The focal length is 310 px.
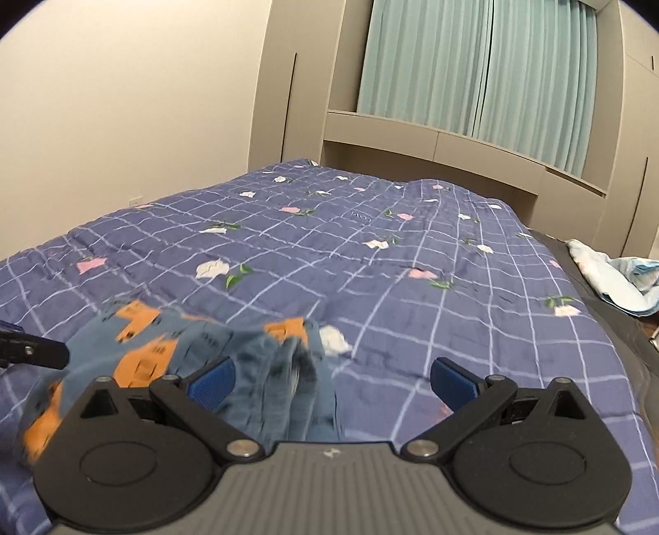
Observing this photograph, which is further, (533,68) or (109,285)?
(533,68)

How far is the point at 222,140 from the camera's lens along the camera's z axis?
1.694 metres

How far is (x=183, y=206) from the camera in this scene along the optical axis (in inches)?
23.81

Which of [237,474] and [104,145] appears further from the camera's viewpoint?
[104,145]

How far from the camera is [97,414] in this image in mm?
63

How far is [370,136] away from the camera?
1.688m

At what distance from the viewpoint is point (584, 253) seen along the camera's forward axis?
832 mm

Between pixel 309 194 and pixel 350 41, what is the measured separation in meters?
1.641

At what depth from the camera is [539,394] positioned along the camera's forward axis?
74mm

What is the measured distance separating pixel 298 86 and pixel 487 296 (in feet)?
6.158

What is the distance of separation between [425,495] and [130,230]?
1.868ft

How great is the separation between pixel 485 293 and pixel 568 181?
160.4cm

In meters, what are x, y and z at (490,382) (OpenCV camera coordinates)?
(0.051, 0.031, 0.086)

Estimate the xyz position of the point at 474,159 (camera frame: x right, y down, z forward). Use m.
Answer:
(0.814, -0.732, 1.521)

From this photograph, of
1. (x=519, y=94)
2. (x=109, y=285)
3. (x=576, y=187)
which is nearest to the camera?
(x=109, y=285)

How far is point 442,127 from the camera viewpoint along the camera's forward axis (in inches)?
74.08

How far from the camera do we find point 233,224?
542 mm
